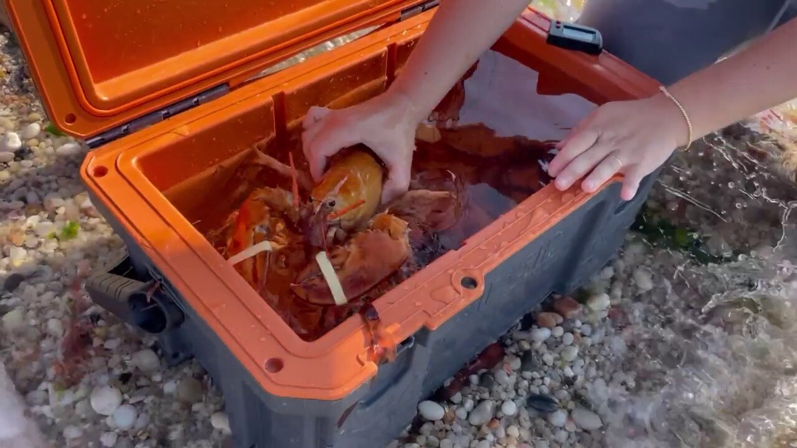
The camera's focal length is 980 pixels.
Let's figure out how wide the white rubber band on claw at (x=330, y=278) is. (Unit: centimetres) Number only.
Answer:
1.1
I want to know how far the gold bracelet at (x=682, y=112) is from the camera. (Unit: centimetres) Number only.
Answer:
88.6
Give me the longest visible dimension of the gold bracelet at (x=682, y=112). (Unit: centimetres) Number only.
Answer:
6.1
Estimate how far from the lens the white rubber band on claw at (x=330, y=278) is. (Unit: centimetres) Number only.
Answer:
82.7
